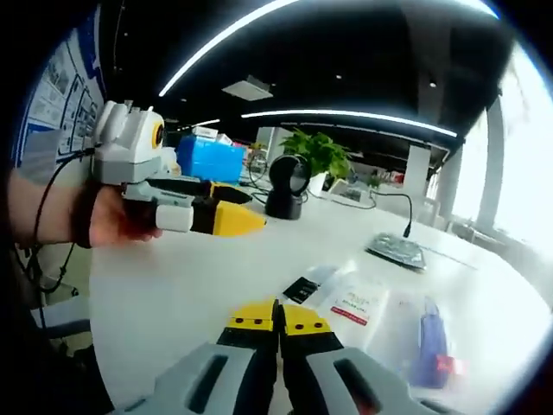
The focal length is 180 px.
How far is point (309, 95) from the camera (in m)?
3.454
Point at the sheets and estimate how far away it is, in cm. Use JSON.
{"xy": [359, 303], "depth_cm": 15.0}
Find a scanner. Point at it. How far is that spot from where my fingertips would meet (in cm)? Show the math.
Where the fingertips would meet: pixel (303, 288), depth ≈ 12.8 cm
Scanner: pixel (287, 187), depth ≈ 37.3 cm
Ahead = object depth - fingertip depth = 37.3 - 12.8 = 24.5 cm
Right of the fingertips ≈ -1.2 cm
Down from the fingertips ≈ -10.9 cm
Distance = √(ahead² + right² + down²) = √(24.5² + (-1.2)² + (-10.9)²) = 26.8 cm
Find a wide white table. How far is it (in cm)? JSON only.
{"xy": [173, 294], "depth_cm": 11.8}
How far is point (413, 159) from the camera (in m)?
4.216
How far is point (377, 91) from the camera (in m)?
2.515
